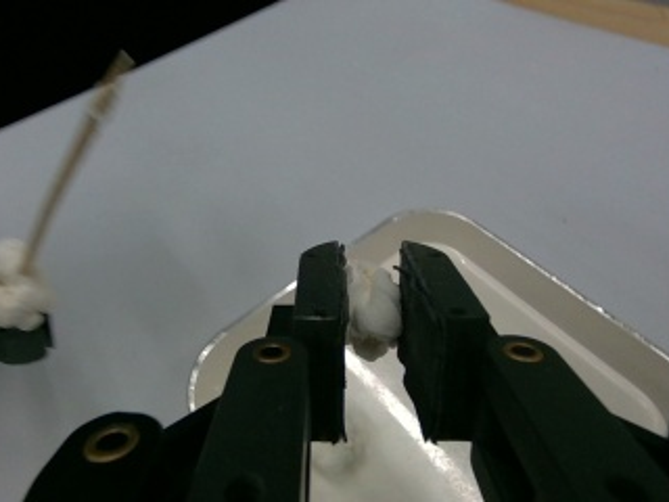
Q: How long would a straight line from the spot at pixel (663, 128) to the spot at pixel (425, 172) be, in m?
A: Around 0.138m, point to point.
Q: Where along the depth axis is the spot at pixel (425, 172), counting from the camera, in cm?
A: Approximately 27.1cm.
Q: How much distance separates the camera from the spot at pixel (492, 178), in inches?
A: About 10.2in.
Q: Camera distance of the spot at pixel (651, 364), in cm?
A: Maybe 16.4cm.
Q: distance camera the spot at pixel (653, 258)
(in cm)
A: It's about 20.8cm away.
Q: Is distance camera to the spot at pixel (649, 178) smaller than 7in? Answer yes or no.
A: no
